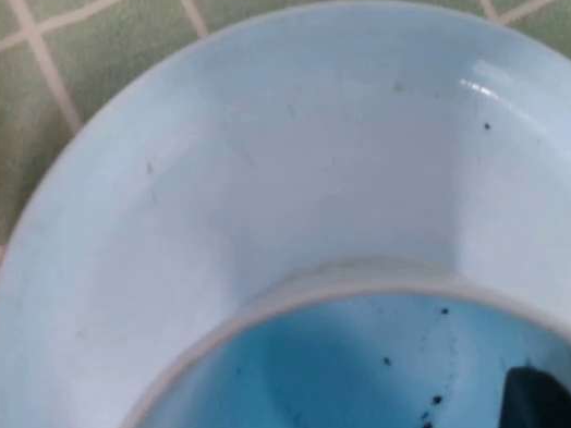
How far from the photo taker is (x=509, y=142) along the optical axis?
0.19 meters

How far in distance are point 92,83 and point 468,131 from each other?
0.346 ft

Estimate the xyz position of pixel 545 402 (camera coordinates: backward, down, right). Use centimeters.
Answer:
(-9.6, 2.8, 3.8)

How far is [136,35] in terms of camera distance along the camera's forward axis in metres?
0.18

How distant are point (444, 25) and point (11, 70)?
4.59 inches

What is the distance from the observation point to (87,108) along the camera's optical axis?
7.12 inches

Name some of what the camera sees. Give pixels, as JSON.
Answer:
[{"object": "cup", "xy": [368, 390]}, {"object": "plate", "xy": [172, 216]}]

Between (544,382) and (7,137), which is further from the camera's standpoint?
(7,137)

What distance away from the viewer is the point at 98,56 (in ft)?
0.60

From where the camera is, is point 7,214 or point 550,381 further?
point 7,214

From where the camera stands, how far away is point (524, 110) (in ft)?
0.62

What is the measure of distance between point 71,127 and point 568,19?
15.1 cm

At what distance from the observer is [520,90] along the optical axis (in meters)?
0.19

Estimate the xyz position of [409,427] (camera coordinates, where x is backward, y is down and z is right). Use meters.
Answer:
(-0.181, 0.059, 0.034)

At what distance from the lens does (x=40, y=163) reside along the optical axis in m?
0.18

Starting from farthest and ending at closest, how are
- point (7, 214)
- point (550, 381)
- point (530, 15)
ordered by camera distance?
point (530, 15), point (7, 214), point (550, 381)

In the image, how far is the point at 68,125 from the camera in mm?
180

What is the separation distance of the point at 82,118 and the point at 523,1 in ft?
0.44
